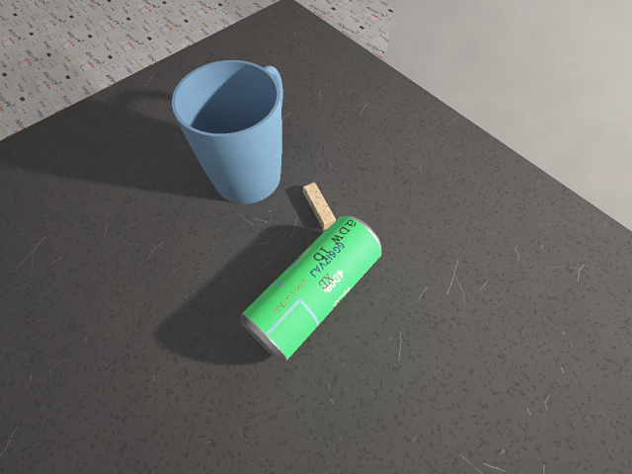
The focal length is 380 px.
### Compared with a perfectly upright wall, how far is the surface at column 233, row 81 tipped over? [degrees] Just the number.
3

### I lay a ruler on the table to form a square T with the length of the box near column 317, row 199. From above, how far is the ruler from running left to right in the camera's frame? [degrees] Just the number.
25

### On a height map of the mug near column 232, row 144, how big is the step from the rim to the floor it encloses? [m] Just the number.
0.107

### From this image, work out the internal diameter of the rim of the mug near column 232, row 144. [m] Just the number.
0.087

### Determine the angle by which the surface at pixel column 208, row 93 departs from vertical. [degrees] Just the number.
3

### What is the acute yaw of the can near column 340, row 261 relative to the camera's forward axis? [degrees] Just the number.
42

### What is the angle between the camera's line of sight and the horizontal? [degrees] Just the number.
62

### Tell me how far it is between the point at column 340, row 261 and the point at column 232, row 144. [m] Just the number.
0.132

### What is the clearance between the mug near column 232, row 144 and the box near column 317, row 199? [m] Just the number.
0.028

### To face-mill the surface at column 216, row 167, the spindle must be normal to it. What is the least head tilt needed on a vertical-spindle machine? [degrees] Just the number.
85

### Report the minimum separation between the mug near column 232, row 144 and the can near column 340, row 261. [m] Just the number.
0.081

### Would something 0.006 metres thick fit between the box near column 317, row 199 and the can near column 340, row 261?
yep

